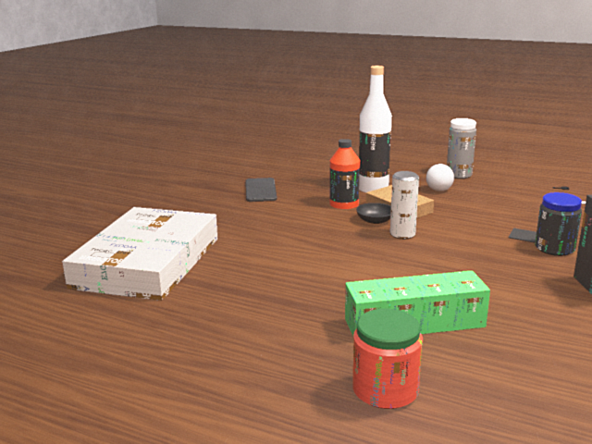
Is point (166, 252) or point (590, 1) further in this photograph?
point (590, 1)

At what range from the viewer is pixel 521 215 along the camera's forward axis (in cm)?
148.4

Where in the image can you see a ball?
(439,178)

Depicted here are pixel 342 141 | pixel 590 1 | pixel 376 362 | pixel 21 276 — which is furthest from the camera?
pixel 590 1

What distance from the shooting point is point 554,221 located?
49.60 inches

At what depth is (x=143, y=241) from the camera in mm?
1239

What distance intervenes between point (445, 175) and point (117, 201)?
795mm

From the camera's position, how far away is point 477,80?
2.968 meters

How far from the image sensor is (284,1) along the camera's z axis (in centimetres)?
476.6

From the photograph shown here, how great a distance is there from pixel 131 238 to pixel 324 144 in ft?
3.000

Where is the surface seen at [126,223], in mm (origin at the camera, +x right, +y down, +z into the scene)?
(-340, 3, 1324)

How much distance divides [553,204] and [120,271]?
809mm

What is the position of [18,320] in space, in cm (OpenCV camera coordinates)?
(-46.0, 16.3, 109.2)

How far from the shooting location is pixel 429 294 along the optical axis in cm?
101.3

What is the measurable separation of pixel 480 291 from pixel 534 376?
5.95 inches

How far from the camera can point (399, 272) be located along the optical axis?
4.044 feet

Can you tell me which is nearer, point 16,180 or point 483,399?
point 483,399

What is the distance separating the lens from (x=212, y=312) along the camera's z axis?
1.108 metres
